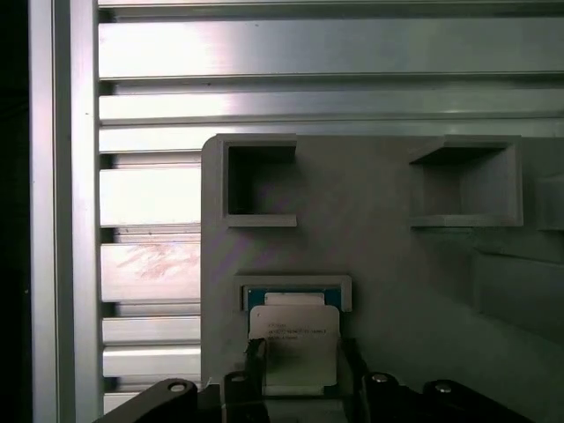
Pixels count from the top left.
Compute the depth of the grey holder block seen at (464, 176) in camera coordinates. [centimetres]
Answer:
about 17.4 cm
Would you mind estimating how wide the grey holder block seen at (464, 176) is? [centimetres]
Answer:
about 5.0 cm
